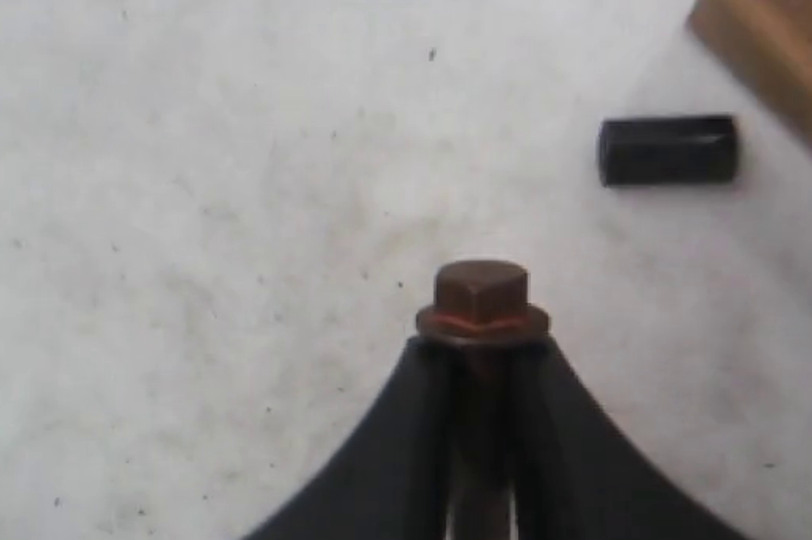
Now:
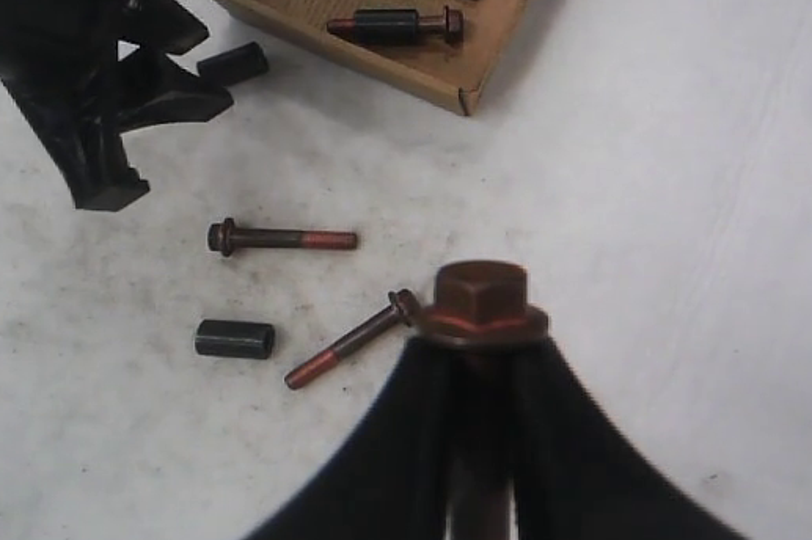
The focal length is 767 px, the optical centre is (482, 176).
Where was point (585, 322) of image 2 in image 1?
out of view
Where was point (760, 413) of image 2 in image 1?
out of view
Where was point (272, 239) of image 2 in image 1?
hidden
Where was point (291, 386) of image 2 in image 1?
out of view
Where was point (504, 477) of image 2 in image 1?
on the gripper
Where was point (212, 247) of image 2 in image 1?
hidden
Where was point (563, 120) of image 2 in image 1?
out of view
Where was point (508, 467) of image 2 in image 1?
on the gripper
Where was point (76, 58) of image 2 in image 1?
moved
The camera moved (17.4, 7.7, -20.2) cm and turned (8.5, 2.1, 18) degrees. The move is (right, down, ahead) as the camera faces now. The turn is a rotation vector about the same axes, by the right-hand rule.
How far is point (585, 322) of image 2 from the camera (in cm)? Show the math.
Same point in image 1: out of view, so can't triangulate
Depth ≈ 39.0 cm
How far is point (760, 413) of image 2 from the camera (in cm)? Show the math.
Same point in image 1: out of view, so can't triangulate
Depth ≈ 37.5 cm
